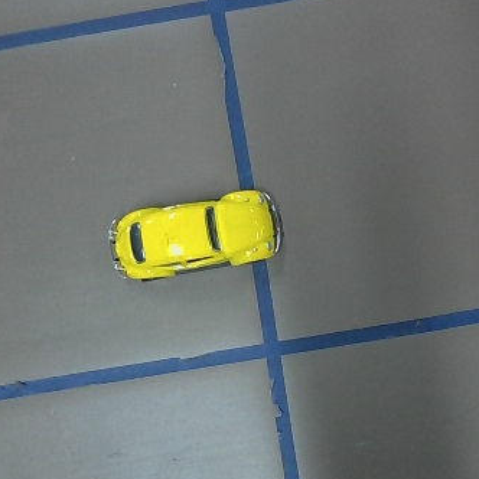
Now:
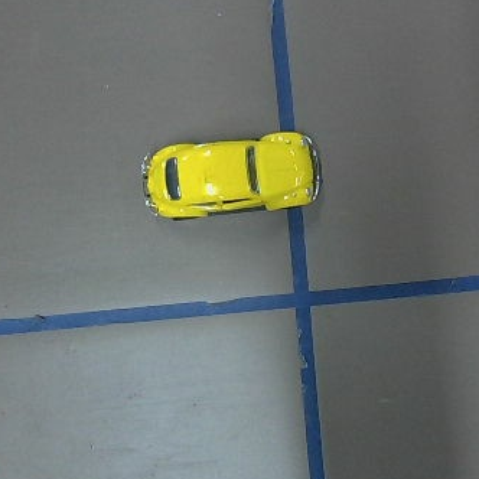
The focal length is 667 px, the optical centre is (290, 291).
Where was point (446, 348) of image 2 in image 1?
[416, 388]
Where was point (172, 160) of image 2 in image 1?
[136, 225]
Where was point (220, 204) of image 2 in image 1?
[184, 263]
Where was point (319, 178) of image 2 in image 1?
[279, 231]
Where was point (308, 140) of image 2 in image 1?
[266, 197]
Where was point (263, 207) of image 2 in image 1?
[227, 263]
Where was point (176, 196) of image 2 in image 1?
[142, 259]
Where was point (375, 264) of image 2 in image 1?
[341, 311]
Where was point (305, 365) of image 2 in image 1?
[279, 413]
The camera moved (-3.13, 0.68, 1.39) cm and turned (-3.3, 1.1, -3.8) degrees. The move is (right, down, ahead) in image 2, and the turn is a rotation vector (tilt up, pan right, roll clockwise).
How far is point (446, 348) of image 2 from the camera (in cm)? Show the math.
In image 1: (416, 388)
Lens distortion: small
Without the rotation = (416, 388) rotated by (3.3, -1.1, 3.8) degrees = (397, 356)
Parallax in x = 397 - 446 = -49 px
Pixels from centre = 397 - 290 = 107 px
Depth = (focal length * move right - pixels from centre * move ahead) / parallax = (667 * (-3.13) - 107 * 1.39) / (-49) = (-2087.71 - 148.73) / (-49) = -2236.44 / (-49) = 45.6 cm
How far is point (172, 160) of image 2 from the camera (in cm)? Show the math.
In image 1: (136, 225)
Lens distortion: small
Without the rotation = (136, 225) rotated by (3.3, -1.1, 3.8) degrees = (127, 175)
Parallax in x = 127 - 172 = -45 px
Pixels from centre = 127 - 290 = -163 px
Depth = (focal length * move right - pixels from centre * move ahead) / parallax = (667 * (-3.13) - (-163) * 1.39) / (-45) = (-2087.71 - (-226.57)) / (-45) = -1861.14 / (-45) = 41.4 cm
